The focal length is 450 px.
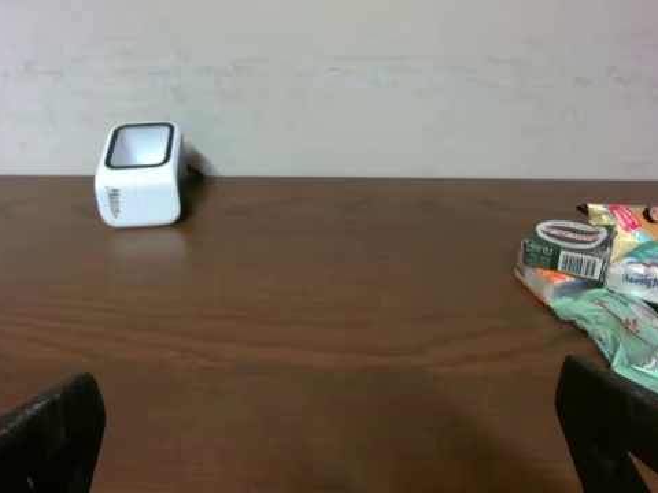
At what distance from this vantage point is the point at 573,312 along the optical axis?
1.140 ft

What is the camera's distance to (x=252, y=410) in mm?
289

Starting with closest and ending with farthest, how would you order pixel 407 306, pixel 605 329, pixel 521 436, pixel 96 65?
1. pixel 521 436
2. pixel 605 329
3. pixel 407 306
4. pixel 96 65

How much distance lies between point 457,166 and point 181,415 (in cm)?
45.8

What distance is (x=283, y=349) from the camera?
1.101 ft

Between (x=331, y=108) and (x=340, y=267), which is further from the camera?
(x=331, y=108)

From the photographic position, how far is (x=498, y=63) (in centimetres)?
52.1

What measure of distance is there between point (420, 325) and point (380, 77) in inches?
12.38

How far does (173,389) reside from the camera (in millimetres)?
304

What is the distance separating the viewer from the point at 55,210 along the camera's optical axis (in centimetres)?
53.3

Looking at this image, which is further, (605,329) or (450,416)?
(605,329)

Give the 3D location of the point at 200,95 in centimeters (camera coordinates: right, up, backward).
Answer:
(-15.9, 18.8, -54.5)

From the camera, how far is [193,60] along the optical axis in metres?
0.52

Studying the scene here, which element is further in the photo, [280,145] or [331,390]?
[280,145]

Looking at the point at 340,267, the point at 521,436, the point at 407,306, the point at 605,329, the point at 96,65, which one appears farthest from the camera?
the point at 96,65

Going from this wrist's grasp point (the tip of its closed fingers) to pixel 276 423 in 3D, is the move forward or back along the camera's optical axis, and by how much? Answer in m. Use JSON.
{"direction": "forward", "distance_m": 0.186}

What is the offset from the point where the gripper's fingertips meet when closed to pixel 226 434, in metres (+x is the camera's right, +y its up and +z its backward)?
(-0.061, -0.082, -0.178)

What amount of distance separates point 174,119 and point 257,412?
415 millimetres

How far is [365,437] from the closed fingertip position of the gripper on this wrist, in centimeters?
19.8

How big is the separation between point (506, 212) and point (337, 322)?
0.911ft

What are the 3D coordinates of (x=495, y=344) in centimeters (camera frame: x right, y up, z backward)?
(12.7, -7.5, -34.2)

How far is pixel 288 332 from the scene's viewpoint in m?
0.35

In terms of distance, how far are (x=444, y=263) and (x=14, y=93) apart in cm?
56.8

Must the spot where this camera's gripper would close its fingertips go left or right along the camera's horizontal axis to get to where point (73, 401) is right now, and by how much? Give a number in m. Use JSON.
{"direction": "left", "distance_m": 0.044}

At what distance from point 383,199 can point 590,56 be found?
288 millimetres

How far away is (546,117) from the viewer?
0.55 metres

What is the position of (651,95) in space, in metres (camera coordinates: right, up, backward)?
(0.389, 0.183, -0.539)
